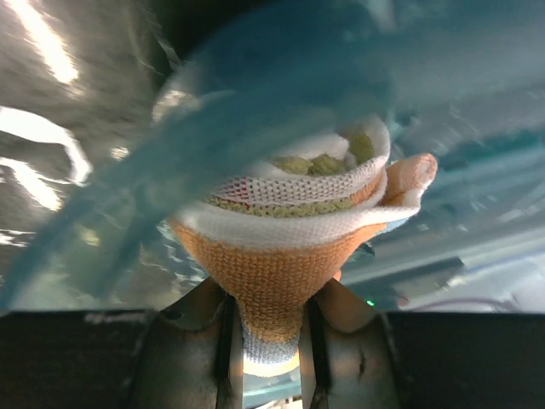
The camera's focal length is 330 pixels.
[request] I'm trying to tell which is farther from the camera, point (474, 287) or point (96, 165).
[reply] Point (474, 287)
[request] How far is point (80, 15) to point (365, 56)? No need to be exact.
[reply] 8 centimeters
[request] Which has more distance from the camera: point (80, 15) or point (365, 56)?
[reply] Point (365, 56)
[request] Tell me how far into the scene point (495, 24) sits, measured from the camera. No need to be exact.
[reply] 12 centimeters
[request] What distance separates point (296, 280) from point (175, 117)? No need to be exact.
[reply] 7 centimeters
[request] depth of point (296, 280)
No need to be exact.
[reply] 8 centimeters
[request] For this image, determine the depth of point (175, 117). No need to be exact.
[reply] 11 centimeters
